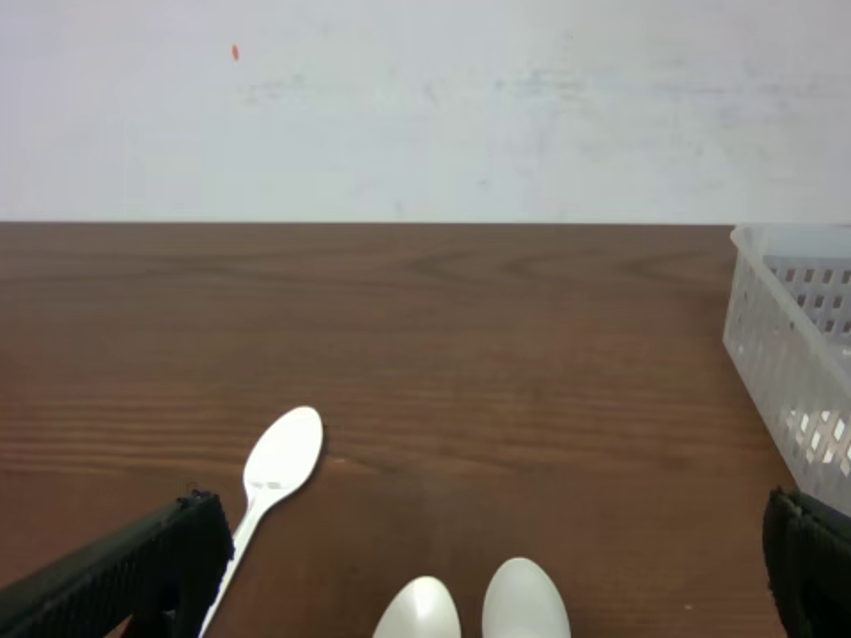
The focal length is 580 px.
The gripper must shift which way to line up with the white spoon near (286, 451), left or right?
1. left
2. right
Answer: 1
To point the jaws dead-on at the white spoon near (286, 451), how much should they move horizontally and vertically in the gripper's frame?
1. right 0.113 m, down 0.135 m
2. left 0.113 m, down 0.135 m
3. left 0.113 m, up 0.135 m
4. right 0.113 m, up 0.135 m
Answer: 2
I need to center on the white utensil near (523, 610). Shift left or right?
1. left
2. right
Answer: 2
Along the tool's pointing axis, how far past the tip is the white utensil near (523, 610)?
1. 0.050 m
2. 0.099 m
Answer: 2
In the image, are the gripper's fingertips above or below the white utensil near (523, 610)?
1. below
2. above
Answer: 2
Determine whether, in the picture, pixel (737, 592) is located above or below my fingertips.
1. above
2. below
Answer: 2
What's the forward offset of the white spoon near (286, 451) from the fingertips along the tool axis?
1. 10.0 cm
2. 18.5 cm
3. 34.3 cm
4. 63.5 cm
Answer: 2
